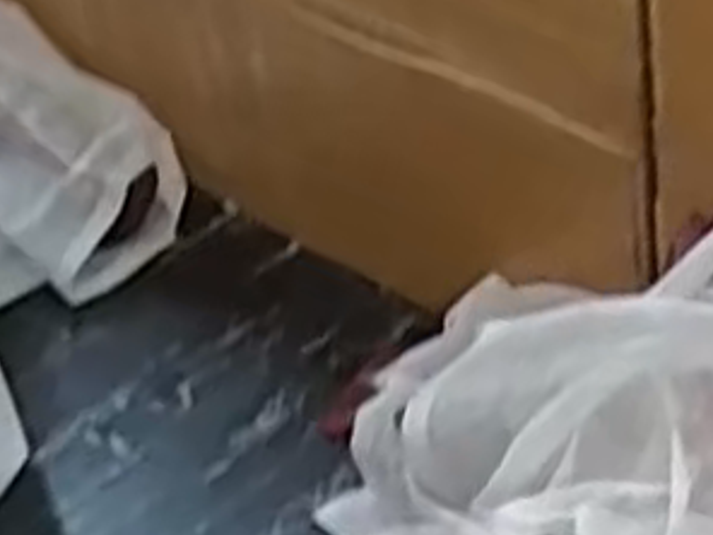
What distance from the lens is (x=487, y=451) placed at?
69.3 cm

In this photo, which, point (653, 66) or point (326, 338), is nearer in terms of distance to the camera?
point (653, 66)

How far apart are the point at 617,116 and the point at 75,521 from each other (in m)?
0.412

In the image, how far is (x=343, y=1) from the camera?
0.919m

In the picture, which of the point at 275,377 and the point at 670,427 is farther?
the point at 275,377

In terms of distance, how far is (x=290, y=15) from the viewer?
0.966m

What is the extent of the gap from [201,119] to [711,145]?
0.495m

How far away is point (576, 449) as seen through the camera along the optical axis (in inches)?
25.31

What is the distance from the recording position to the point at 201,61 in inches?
43.17

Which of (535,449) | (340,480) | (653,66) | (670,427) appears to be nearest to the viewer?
(670,427)

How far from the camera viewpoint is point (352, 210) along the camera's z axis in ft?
3.444

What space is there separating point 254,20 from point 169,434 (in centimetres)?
26.6

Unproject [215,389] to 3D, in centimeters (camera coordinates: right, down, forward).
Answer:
(-9.0, 7.9, 101.8)

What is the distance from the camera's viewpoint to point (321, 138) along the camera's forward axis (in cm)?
102.3

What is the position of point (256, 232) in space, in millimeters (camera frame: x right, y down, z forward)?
(-72, -25, 1145)

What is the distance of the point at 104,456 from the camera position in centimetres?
98.5

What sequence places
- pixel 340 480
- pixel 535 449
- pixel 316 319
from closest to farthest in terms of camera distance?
pixel 535 449 < pixel 340 480 < pixel 316 319

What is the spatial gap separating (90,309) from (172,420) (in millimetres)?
137

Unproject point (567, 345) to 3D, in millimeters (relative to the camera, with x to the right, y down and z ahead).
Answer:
(92, 34, 673)

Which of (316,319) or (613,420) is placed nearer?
(613,420)

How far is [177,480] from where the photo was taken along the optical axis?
955mm

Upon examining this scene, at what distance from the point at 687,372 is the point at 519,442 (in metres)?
0.096

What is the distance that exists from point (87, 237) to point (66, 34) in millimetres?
197
